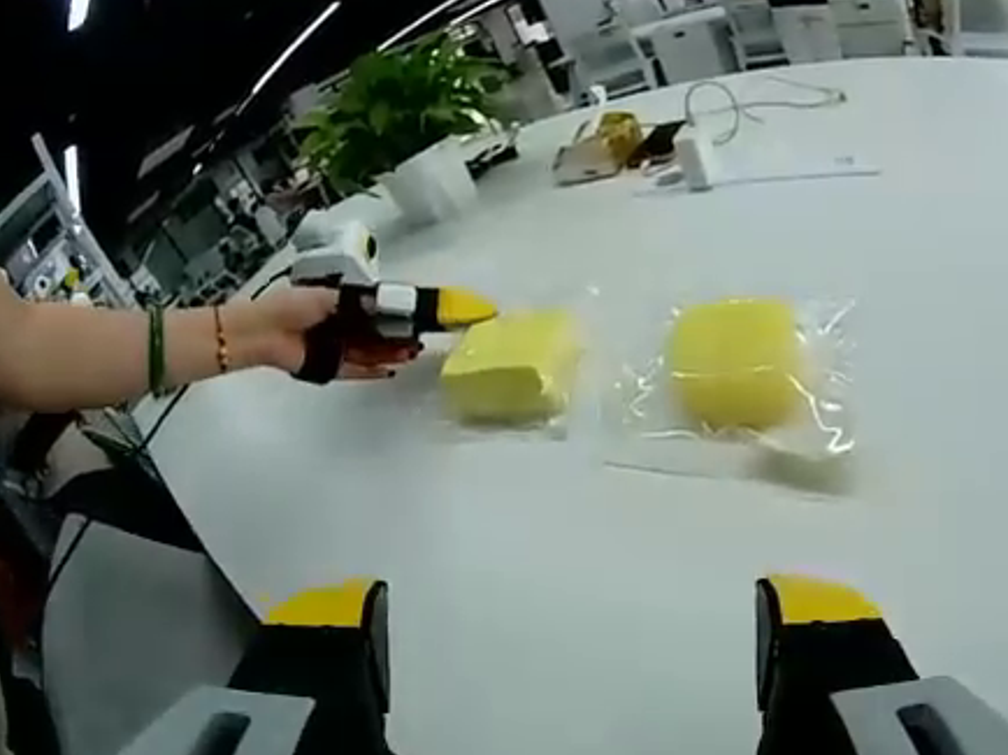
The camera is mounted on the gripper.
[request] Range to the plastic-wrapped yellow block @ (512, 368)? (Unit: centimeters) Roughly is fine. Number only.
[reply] 33
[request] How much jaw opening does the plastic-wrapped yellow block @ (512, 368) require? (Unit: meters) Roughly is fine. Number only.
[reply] 0.10
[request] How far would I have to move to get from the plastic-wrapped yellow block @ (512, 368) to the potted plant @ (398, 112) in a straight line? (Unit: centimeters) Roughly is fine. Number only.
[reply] 57
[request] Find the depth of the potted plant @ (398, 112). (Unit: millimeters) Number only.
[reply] 657
